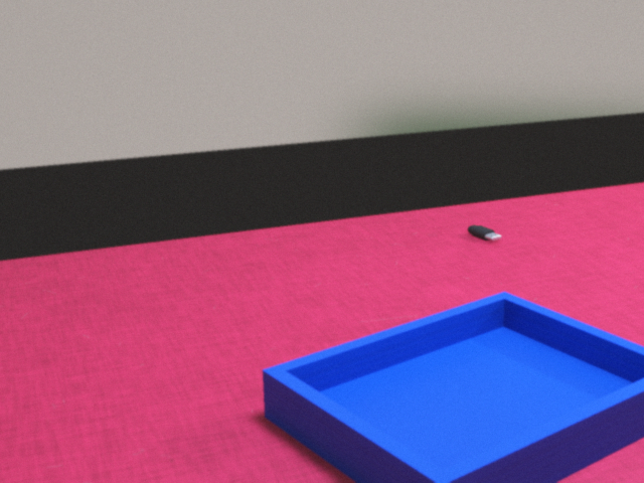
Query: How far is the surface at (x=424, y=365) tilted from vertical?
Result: 90 deg
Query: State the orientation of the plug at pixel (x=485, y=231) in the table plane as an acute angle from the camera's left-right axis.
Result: 58 deg
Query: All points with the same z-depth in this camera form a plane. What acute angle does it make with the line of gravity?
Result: 18 deg
